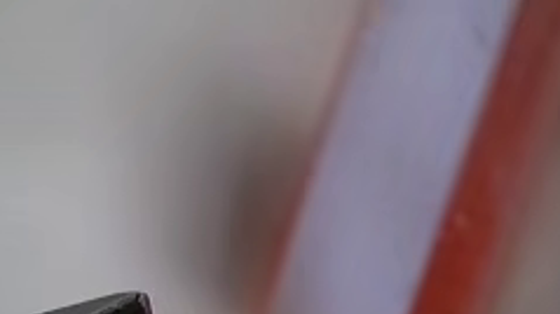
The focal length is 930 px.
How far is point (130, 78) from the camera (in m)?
0.123
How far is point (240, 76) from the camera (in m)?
0.124
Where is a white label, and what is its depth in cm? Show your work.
Position in the image: (429, 52)
Endpoints: (312, 180), (442, 226)
Apparent span = sqrt((442 - 312)^2 + (226 - 180)^2) = 138 px
Real span ≈ 1.6 cm
Distance = focal length * real span / apparent span = 930 * 1.6 / 138 = 10.8 cm
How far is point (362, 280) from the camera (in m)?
0.106
